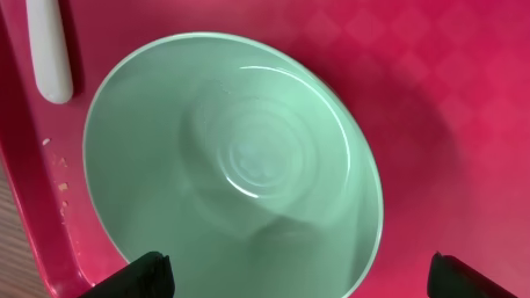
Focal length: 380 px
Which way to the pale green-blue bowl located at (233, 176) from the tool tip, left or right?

Left

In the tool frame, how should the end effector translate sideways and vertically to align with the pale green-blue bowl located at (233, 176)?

1.3 inches to the left and 1.1 inches down

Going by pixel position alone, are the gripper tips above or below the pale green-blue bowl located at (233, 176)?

Below

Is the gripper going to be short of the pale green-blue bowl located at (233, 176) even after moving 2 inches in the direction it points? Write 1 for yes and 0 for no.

1

